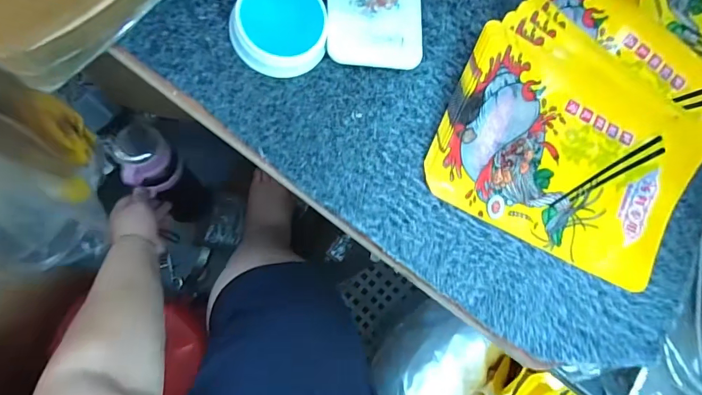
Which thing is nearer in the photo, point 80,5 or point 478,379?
point 80,5

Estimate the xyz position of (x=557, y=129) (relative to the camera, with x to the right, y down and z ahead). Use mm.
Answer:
(147, -49, 309)

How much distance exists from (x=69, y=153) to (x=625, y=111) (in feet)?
2.10

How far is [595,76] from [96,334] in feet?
1.52

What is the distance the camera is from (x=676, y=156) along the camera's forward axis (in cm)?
32.4

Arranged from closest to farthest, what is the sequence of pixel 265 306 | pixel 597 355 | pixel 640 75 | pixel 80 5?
pixel 80 5, pixel 597 355, pixel 640 75, pixel 265 306

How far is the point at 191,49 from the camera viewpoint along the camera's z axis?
0.829 ft

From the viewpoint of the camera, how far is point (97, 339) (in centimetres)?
35.5

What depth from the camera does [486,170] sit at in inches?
11.59

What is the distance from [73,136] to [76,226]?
12.8 centimetres

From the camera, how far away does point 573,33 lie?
0.32 meters

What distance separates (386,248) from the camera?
0.871 ft

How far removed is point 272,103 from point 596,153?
0.23 m

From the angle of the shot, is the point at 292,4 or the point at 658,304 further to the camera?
the point at 658,304

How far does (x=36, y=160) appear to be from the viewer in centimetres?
50.9

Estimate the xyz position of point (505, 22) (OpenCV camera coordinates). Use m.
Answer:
(0.106, -0.121, 0.296)

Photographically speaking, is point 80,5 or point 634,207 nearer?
point 80,5

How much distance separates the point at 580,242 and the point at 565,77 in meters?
0.12

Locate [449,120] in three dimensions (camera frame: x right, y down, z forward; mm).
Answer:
(66, -52, 286)

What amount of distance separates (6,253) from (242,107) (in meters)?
0.44

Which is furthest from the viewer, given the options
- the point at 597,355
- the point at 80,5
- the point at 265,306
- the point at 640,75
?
the point at 265,306

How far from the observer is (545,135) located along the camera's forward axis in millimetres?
307

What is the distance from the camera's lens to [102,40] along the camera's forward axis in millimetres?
228
